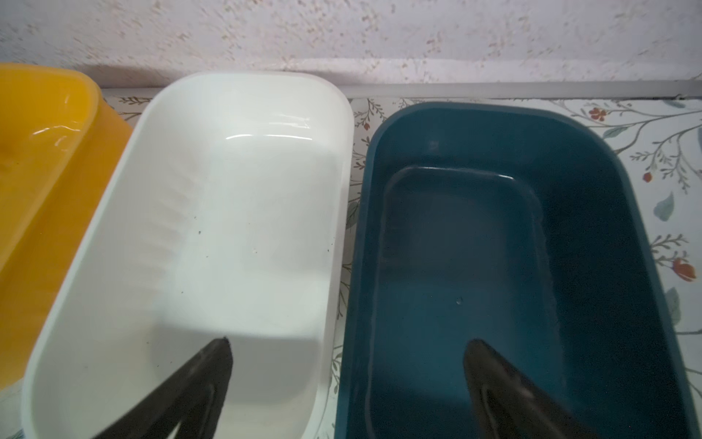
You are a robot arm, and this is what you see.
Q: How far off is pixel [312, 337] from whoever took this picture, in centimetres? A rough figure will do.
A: Around 19 cm.
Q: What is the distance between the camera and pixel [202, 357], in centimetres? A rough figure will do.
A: 8 cm from the camera.
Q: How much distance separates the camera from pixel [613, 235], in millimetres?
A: Roughly 160 mm.
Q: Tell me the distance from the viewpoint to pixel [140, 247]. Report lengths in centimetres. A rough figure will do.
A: The camera is 19 cm from pixel [140, 247].
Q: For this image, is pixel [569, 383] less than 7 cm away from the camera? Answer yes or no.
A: no
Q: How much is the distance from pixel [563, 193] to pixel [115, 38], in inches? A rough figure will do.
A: Estimated: 18 in.
